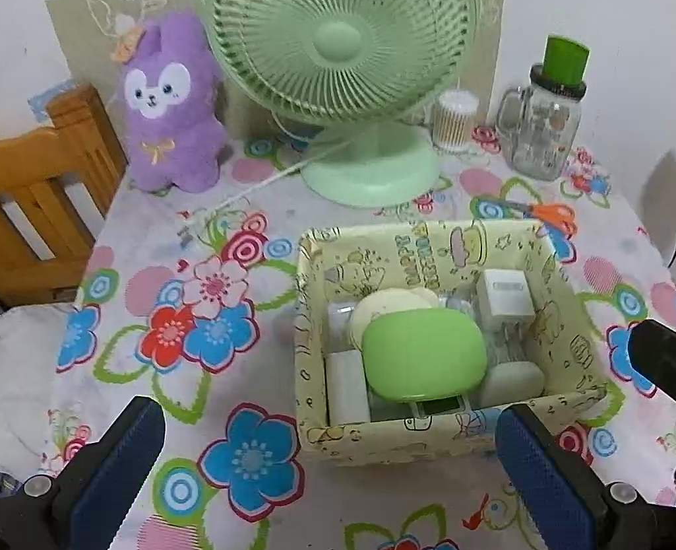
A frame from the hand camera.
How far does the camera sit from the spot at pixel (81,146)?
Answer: 47.6 cm.
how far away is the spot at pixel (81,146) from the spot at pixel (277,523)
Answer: 53.7 cm.
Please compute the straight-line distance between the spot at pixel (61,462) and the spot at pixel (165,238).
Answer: 27.5 cm.
